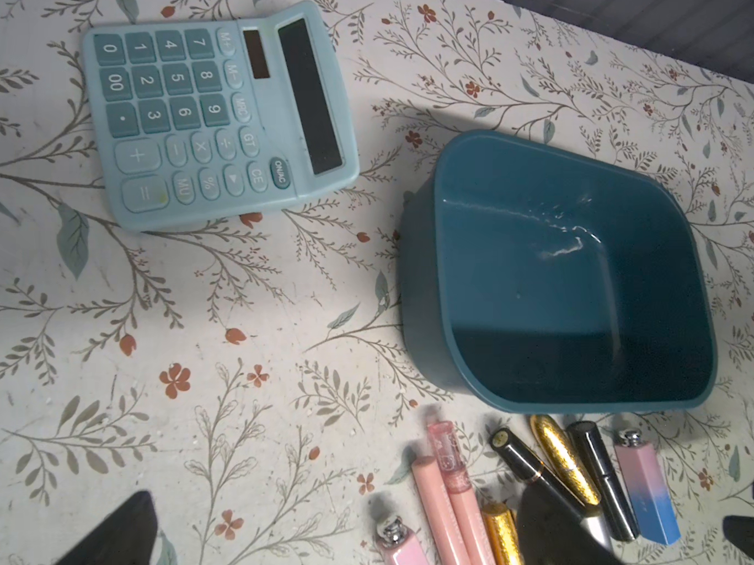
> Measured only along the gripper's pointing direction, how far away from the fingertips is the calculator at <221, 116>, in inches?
7.2 in
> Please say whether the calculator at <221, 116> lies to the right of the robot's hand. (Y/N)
N
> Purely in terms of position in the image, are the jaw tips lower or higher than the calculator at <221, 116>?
lower
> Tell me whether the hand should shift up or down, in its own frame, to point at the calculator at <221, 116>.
up
